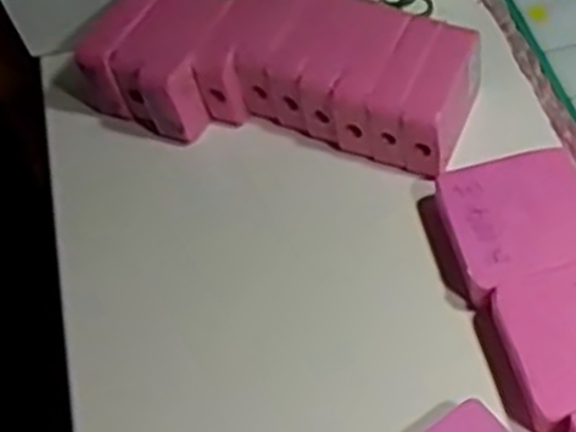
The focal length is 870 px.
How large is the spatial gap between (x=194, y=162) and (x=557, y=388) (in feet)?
0.774

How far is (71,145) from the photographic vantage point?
0.503 metres

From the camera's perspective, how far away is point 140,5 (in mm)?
494

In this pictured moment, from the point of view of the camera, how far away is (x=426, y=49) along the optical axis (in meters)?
0.429

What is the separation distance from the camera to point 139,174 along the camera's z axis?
1.621 ft

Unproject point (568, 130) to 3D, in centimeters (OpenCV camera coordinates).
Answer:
(14.6, -4.5, 43.9)

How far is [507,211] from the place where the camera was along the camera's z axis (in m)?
0.396

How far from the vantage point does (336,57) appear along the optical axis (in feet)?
1.440

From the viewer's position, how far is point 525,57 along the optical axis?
480mm

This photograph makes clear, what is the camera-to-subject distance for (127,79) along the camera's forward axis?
18.44 inches

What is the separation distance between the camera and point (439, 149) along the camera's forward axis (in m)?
0.421

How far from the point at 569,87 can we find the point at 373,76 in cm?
11.2

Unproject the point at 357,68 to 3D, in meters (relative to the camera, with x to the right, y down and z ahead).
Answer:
(0.035, -0.072, 0.432)

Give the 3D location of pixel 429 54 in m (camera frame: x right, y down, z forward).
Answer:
(0.069, -0.080, 0.426)

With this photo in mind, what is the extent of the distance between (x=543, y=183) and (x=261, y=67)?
151 mm
